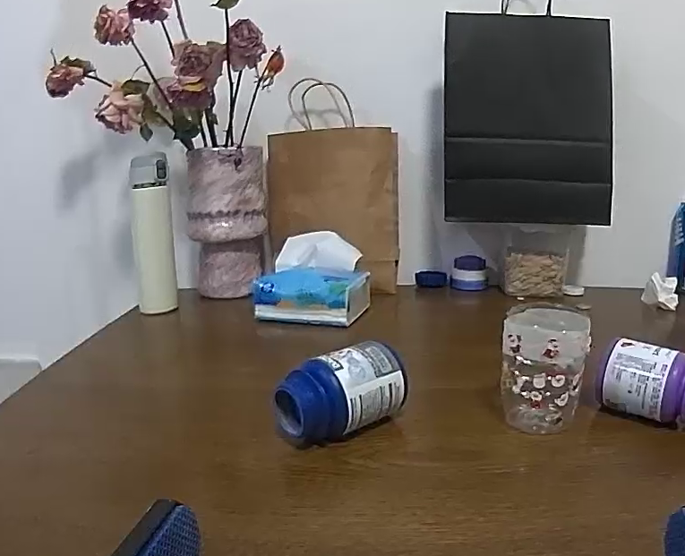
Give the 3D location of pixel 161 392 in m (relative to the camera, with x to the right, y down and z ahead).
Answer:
(-0.180, 0.107, 0.515)

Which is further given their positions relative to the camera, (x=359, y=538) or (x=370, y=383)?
(x=370, y=383)

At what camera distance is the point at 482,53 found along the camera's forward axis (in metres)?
0.747

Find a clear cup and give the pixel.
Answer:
[546,370]

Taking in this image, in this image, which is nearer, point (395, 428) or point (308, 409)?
point (308, 409)

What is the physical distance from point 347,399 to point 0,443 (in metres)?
0.321

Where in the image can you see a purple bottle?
(654,381)

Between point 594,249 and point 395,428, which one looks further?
point 594,249

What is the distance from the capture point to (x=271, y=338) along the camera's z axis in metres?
0.667

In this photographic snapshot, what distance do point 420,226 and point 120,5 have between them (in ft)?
2.297

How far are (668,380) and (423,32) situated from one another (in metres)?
0.693

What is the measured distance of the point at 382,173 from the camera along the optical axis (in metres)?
0.863

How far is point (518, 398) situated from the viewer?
40.4cm

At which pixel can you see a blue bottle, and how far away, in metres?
(343, 391), 0.392 metres

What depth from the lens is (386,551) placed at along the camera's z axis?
0.283 m

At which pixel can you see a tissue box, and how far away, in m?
(312,295), 0.702 m

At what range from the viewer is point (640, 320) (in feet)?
2.287

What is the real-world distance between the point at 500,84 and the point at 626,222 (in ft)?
1.169

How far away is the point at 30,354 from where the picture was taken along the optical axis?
105.7 cm

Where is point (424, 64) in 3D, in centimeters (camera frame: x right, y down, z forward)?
(12.5, -35.7, 86.4)

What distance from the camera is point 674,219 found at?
0.866m
